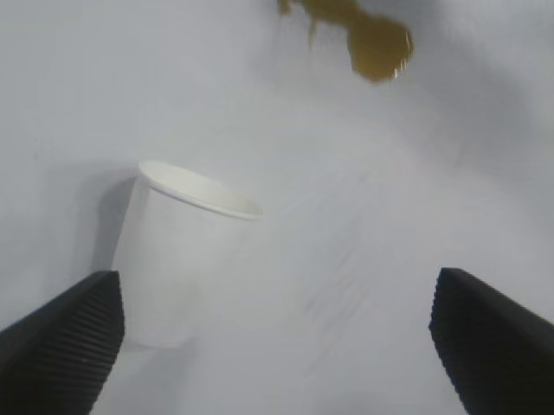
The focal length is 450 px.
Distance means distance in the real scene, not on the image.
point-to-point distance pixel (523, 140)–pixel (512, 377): 22.3 cm.
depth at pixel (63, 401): 9.3 cm.
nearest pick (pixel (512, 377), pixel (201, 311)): Pixel (512, 377).
